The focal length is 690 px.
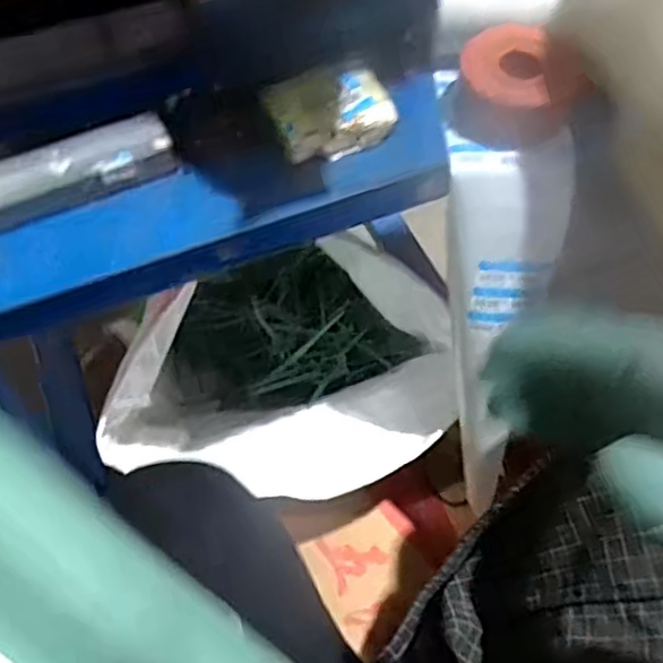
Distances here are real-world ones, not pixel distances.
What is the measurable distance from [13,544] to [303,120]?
437mm

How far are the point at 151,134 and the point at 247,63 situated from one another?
109mm

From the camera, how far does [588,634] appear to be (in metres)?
0.475

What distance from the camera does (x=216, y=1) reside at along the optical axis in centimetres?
57.0

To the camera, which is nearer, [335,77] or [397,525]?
[335,77]

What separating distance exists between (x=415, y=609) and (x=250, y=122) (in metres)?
0.512

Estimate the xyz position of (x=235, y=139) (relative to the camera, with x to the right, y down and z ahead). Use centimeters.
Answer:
(-8.2, -16.4, 59.0)

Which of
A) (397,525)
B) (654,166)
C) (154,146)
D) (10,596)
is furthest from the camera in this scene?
(397,525)

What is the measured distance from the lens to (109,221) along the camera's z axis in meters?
0.554

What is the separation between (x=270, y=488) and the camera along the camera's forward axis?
79.2cm

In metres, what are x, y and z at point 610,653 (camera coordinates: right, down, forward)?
(0.187, 0.216, 0.460)

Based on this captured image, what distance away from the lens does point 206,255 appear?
55.6 centimetres

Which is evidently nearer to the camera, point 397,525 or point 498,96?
point 498,96

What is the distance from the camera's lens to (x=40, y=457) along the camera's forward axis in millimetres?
240

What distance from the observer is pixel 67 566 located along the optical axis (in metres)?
0.231

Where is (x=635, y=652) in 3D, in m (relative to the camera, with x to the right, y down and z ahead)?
(0.199, 0.210, 0.448)

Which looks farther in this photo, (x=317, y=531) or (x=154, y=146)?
(x=317, y=531)

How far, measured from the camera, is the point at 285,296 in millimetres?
1105

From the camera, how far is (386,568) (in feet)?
2.944

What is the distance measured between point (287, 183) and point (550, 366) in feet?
1.129

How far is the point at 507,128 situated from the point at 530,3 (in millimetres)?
138

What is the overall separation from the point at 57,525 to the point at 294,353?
0.788m

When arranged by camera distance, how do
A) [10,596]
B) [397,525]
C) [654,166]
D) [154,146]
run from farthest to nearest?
[397,525], [654,166], [154,146], [10,596]
